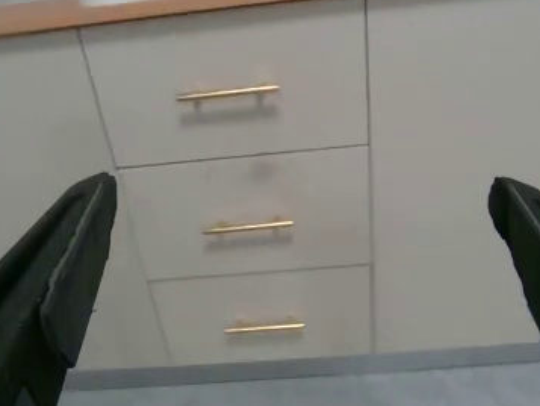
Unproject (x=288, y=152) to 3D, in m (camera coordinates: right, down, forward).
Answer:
(0.029, -0.082, 0.796)

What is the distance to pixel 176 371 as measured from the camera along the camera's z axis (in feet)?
3.58

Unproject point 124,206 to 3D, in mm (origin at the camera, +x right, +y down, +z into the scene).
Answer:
(-248, 6, 845)

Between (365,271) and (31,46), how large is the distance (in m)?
0.67

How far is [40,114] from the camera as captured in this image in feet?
2.51

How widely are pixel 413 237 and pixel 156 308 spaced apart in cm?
51.0

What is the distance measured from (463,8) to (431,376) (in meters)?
0.71

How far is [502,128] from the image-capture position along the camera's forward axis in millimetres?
783

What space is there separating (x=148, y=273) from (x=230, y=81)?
15.84 inches

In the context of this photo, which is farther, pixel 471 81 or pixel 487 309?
pixel 487 309

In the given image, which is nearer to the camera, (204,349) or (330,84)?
(330,84)

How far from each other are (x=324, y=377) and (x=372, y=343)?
0.13m

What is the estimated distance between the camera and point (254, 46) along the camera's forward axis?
2.327 ft

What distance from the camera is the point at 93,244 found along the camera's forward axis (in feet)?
0.36

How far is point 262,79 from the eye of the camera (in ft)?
2.41

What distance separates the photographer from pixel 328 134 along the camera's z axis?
2.564 feet

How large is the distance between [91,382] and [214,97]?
754 mm

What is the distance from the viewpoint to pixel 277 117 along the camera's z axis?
2.514ft

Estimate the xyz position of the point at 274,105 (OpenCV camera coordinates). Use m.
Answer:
(0.007, -0.149, 0.756)

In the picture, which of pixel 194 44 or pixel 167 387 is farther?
pixel 167 387

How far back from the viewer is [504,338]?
3.302 ft
